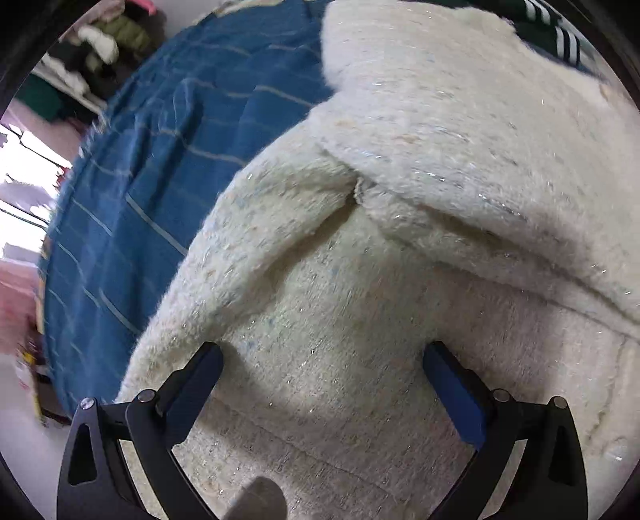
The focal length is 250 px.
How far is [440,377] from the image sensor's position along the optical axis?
0.275 feet

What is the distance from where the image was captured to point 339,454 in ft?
0.293

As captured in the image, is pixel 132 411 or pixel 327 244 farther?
pixel 327 244

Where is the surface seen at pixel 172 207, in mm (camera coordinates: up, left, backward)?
(44, 102, -144)

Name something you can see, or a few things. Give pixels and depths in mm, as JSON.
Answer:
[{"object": "white fleece coat", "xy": [399, 224], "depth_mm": 96}, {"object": "blue striped bed", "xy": [160, 168], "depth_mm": 159}]

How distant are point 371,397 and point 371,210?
0.080 m

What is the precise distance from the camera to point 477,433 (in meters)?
0.053

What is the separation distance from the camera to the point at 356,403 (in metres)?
0.095

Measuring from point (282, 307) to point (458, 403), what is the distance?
0.269 ft

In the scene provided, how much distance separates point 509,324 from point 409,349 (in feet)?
0.173

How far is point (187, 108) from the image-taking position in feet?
0.577

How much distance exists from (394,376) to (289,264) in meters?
0.067

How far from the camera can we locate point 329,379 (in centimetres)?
9.8

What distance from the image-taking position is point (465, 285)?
0.324ft

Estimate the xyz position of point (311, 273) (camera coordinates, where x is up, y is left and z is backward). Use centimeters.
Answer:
(-0.1, 0.4, -10.8)

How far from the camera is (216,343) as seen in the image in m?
0.107
